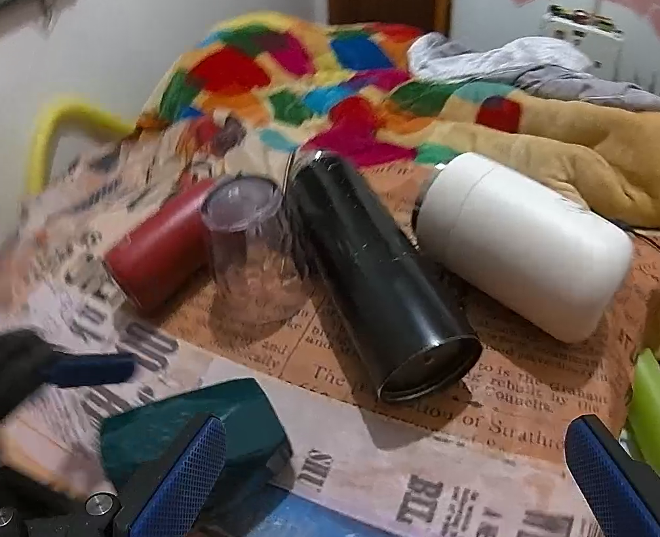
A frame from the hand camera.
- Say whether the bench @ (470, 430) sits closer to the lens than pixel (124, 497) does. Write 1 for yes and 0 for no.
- 0
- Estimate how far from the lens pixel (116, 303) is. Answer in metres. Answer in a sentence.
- The range from the camera to pixel (116, 303) is 0.319 m.
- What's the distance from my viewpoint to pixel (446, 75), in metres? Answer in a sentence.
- The estimated depth of pixel (446, 75) from the camera is 0.802 m.
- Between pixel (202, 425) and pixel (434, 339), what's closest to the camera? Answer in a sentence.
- For pixel (202, 425) versus pixel (434, 339), closer to the camera is pixel (202, 425).
